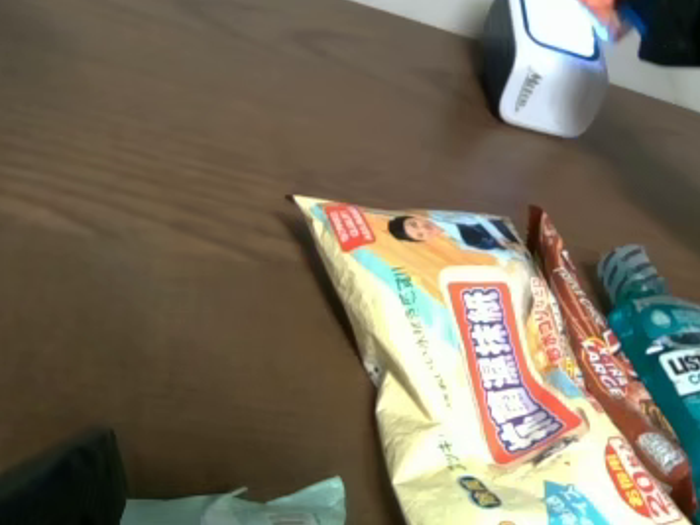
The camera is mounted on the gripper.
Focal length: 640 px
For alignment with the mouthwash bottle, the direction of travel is right.
